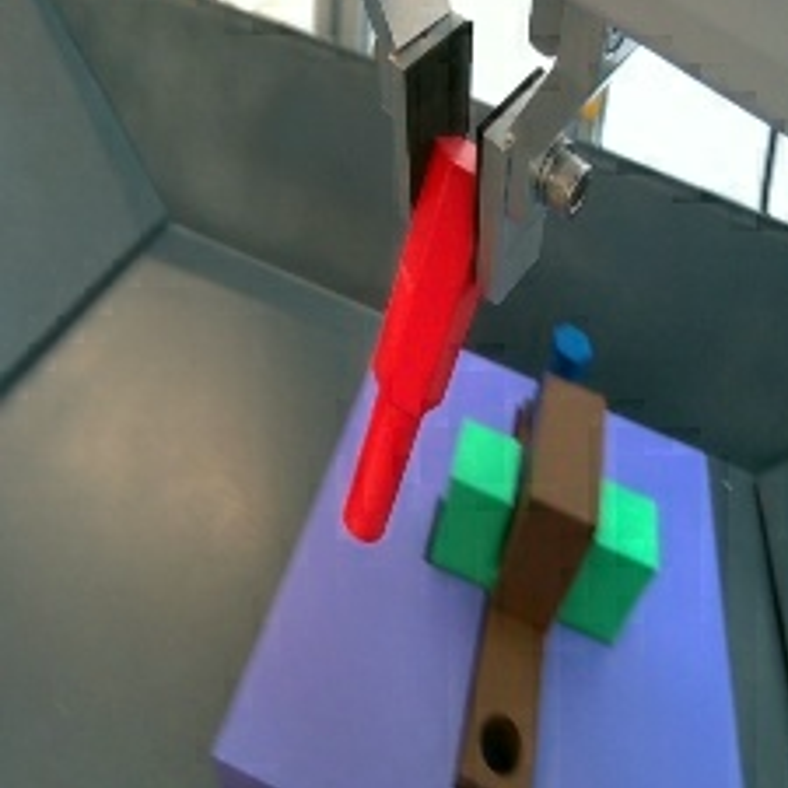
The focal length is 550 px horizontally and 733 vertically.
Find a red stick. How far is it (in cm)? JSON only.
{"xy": [436, 299], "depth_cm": 15.0}
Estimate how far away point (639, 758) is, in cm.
25.2
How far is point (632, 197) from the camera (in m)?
0.405
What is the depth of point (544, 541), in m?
0.235
